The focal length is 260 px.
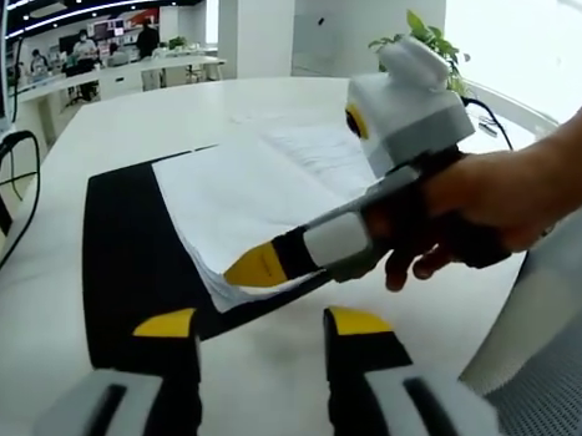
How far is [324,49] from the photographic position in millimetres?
2897

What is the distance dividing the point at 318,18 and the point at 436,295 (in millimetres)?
3719

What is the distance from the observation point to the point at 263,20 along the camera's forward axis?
7.513ft

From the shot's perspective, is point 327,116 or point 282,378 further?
point 327,116

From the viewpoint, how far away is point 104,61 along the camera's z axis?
2.730m

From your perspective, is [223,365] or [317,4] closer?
[223,365]

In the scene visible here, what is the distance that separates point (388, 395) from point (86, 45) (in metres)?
5.651

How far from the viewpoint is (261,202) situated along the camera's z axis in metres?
0.306

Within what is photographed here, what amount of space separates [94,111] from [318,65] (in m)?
3.174

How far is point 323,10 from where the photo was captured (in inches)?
103.84

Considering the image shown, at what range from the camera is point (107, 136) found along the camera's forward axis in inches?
18.13

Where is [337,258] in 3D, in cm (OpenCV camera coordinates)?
(2.5, 2.2, 14.1)

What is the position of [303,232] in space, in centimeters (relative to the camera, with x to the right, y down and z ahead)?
(0.7, 0.8, 15.0)

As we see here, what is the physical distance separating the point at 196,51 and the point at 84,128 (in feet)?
15.534

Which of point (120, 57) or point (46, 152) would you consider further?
point (120, 57)

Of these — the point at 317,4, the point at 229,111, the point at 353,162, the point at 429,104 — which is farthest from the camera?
the point at 317,4

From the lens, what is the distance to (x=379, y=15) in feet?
7.040

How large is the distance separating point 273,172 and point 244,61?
2.730 metres

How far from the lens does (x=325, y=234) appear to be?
14.0 centimetres

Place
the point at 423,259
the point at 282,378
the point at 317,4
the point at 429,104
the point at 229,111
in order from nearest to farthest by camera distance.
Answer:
the point at 429,104 → the point at 282,378 → the point at 423,259 → the point at 229,111 → the point at 317,4

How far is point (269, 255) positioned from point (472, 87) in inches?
104.56

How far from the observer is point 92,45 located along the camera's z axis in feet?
9.487

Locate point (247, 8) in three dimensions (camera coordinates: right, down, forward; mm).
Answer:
(-404, -2220, 2104)
